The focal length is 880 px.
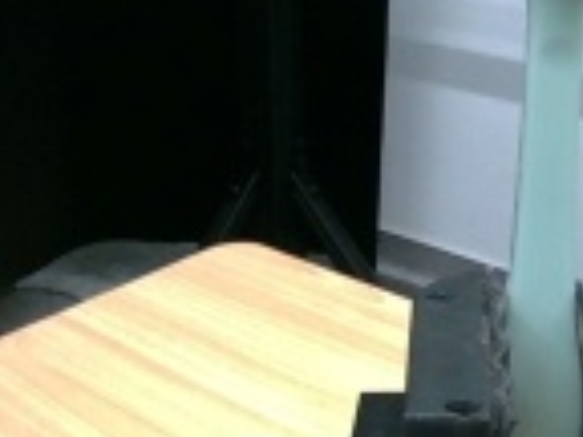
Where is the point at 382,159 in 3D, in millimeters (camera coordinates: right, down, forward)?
(192, -119, 1820)

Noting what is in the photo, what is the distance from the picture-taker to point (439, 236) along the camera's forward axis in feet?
5.862

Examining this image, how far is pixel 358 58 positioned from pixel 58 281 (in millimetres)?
689

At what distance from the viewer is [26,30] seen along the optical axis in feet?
4.750

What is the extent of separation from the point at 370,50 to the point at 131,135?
457 mm

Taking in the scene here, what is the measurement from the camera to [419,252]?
1821 millimetres

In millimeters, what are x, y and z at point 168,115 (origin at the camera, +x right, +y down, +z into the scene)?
(-208, -179, 1650)

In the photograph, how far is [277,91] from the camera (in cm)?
155.7

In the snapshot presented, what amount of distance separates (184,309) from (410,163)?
1309 millimetres

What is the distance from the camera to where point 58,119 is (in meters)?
1.524

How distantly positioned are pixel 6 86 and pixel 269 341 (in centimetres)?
108.4

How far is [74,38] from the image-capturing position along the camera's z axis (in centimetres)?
150.1

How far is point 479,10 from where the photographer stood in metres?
1.578

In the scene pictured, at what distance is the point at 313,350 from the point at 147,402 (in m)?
0.089

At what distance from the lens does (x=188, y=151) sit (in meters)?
1.704

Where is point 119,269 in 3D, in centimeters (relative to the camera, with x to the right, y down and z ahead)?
(-31.1, 9.8, 173.8)

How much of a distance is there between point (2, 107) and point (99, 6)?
22.2 centimetres

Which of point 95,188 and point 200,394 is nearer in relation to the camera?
point 200,394

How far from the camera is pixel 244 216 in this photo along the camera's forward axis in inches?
64.73

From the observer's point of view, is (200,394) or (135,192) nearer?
(200,394)
